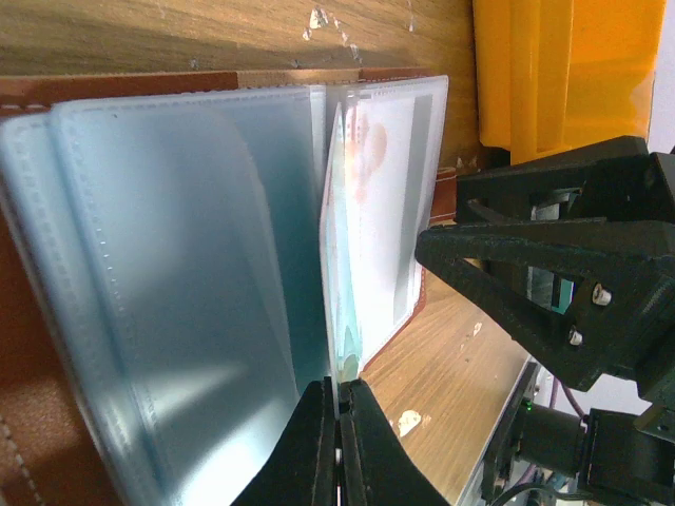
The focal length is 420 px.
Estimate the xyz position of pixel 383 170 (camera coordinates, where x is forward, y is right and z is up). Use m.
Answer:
(0.123, 0.014, 0.026)

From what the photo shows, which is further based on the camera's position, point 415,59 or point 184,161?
point 415,59

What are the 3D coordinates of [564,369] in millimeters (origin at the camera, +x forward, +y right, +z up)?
(147, 82, -40)

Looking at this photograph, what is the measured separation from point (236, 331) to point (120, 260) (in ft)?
0.103

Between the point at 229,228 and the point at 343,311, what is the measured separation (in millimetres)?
50

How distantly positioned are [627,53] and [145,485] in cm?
36.8

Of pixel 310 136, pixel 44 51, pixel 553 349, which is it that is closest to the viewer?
pixel 44 51

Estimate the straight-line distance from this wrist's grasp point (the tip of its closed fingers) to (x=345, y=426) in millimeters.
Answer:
21

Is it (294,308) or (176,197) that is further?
(294,308)

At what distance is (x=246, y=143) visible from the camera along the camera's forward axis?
0.083m

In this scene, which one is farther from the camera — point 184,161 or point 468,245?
point 468,245

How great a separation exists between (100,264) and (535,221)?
13.0cm

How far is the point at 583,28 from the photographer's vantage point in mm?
292

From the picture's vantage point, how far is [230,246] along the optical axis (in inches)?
3.33

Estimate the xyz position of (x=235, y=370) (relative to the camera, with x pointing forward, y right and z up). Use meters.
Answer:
(0.091, -0.022, -0.025)

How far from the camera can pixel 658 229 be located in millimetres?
119

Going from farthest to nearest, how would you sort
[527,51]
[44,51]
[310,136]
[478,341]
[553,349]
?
[478,341]
[527,51]
[553,349]
[310,136]
[44,51]

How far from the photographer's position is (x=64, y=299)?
60mm

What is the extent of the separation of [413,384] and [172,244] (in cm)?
16.4

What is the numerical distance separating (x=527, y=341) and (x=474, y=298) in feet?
0.080

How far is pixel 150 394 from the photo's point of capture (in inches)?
2.93

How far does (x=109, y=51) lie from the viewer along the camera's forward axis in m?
0.069

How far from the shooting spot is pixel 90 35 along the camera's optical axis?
67 millimetres

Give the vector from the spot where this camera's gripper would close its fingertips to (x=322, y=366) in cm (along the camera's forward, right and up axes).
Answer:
(2.6, -0.5, 0.2)

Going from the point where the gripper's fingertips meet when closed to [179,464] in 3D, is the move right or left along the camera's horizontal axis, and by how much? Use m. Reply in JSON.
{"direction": "left", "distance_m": 0.032}

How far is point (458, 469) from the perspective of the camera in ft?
1.011

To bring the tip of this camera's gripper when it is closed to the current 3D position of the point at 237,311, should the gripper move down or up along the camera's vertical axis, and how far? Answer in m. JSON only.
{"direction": "up", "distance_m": 0.023}
